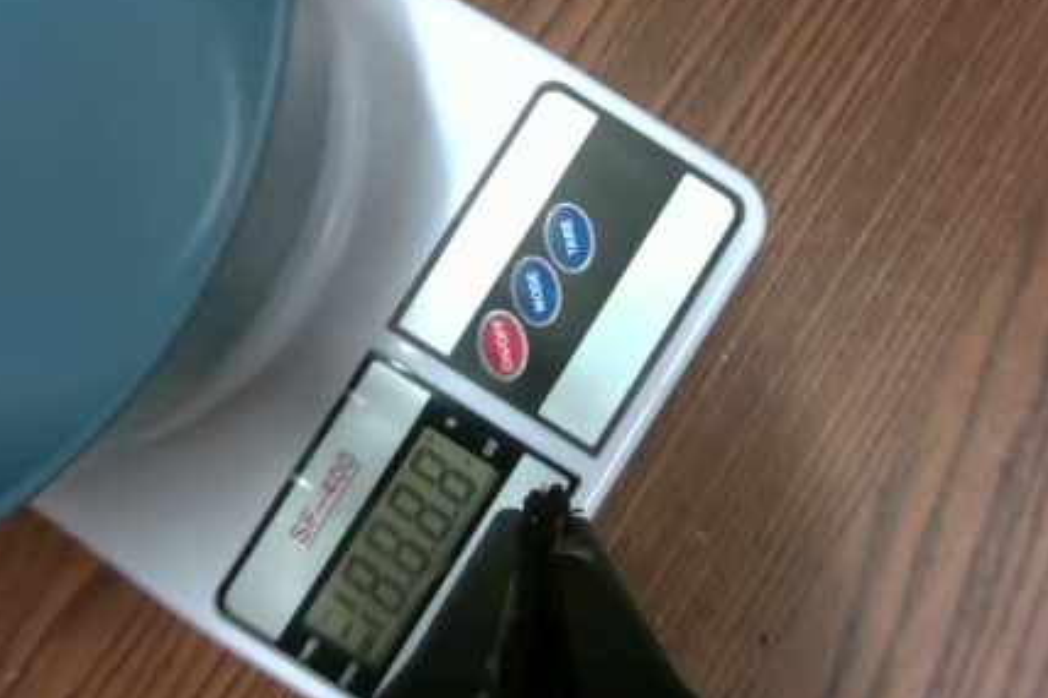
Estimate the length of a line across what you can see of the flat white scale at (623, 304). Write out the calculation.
Physical span ~ 15.2 cm
Edges: (210, 634), (549, 55)
Span in the image = sqrt((549 - 210)**2 + (634 - 55)**2) = 671 px
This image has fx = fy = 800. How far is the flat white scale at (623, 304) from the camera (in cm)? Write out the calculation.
Distance = focal length * physical span / span in the image = 800 * 15.2 / 671 = 18.1 cm
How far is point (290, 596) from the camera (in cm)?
17.7
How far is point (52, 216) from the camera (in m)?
0.166
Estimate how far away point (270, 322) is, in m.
0.170
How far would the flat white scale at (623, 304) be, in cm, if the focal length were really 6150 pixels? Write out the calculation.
Distance = focal length * physical span / span in the image = 6150 * 15.2 / 671 = 139.3 cm
